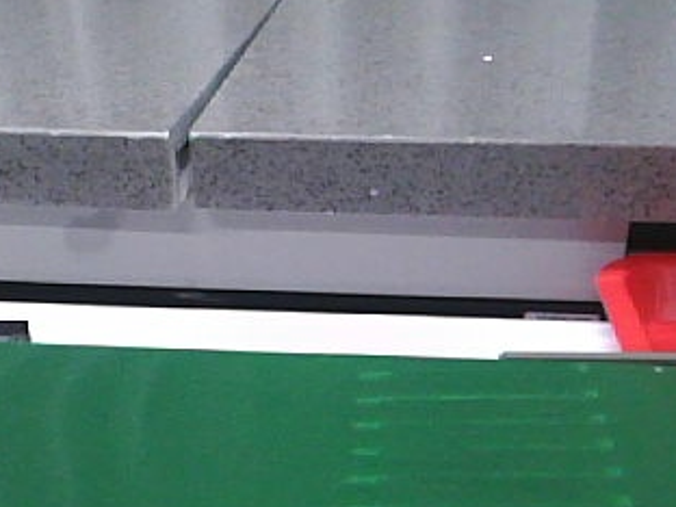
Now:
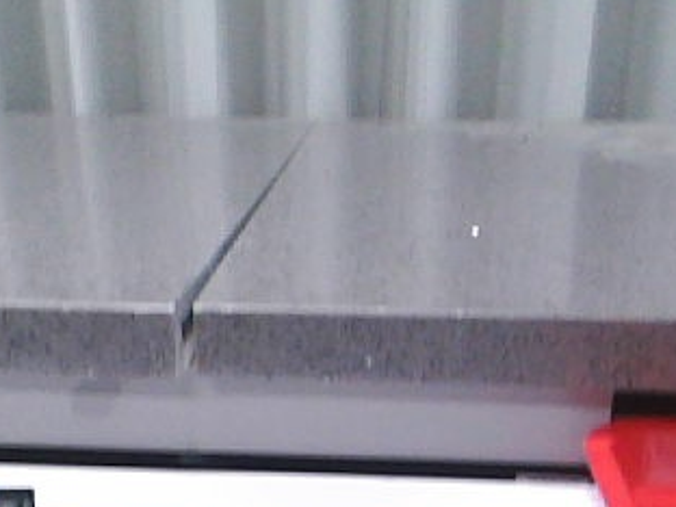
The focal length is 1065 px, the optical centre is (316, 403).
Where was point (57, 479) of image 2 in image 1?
[52, 311]
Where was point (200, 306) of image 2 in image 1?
[197, 134]
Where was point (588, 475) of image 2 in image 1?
[600, 311]
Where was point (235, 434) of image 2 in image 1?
[235, 271]
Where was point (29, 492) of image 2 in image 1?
[23, 323]
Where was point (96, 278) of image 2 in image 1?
[87, 104]
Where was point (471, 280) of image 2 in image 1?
[483, 107]
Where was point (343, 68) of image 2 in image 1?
out of view
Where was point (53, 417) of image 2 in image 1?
[47, 252]
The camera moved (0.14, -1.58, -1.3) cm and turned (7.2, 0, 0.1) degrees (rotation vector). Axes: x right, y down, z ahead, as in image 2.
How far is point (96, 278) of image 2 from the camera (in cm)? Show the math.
In image 1: (87, 104)
Lens distortion: small
Corrected for the turn = (87, 104) rotated by (-7.2, 0, -0.1) degrees = (93, 245)
Disparity in y = 245 − 278 = -33 px
Pixels from centre = 245 − 403 = -158 px
Depth = (focal length × move down − pixels from centre × move ahead) / disparity = (1065 × (-1.58) − (-158) × (-1.3)) / (-33) = (-1682.7 − 205.4) / (-33) = -1888.1 / (-33) = 57.2 cm
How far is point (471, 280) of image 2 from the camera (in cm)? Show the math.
In image 1: (483, 107)
Lens distortion: small
Corrected for the turn = (483, 107) rotated by (-7.2, 0, -0.1) degrees = (478, 247)
Disparity in y = 247 − 280 = -33 px
Pixels from centre = 247 − 403 = -156 px
Depth = (focal length × move down − pixels from centre × move ahead) / disparity = (1065 × (-1.58) − (-156) × (-1.3)) / (-33) = (-1682.7 − 202.8) / (-33) = -1885.5 / (-33) = 57.1 cm
